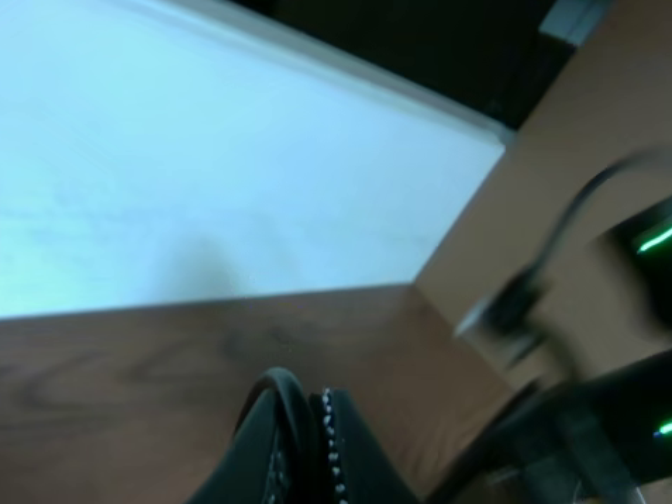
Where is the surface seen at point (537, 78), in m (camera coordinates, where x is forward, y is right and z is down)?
(0.907, 0.388, -0.337)

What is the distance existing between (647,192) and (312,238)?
544mm

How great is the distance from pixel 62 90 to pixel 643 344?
882 mm

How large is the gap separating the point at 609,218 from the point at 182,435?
2.453ft

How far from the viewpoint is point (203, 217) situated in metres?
0.559

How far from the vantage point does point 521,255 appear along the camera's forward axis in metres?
0.900

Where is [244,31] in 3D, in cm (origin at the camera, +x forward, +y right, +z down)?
(44.3, -9.0, -21.7)

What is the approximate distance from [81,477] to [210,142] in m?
0.350

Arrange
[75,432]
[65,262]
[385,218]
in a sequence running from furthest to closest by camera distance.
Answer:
[385,218]
[65,262]
[75,432]

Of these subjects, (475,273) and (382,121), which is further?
(475,273)

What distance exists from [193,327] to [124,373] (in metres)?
0.125

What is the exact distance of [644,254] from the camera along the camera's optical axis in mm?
242

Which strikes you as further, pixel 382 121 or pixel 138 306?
pixel 382 121

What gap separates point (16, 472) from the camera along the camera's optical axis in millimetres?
370

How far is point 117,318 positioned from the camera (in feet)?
1.827

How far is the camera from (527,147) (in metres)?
0.889

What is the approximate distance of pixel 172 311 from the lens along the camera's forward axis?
2.013ft

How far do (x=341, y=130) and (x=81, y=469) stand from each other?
477 mm

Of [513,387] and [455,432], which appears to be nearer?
[455,432]

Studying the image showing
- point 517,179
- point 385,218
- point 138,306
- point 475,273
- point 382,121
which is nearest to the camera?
point 138,306

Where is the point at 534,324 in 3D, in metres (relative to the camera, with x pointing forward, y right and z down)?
(0.278, 0.117, 0.043)

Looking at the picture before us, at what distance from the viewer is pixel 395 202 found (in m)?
0.801

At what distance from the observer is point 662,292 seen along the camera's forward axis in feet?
0.788
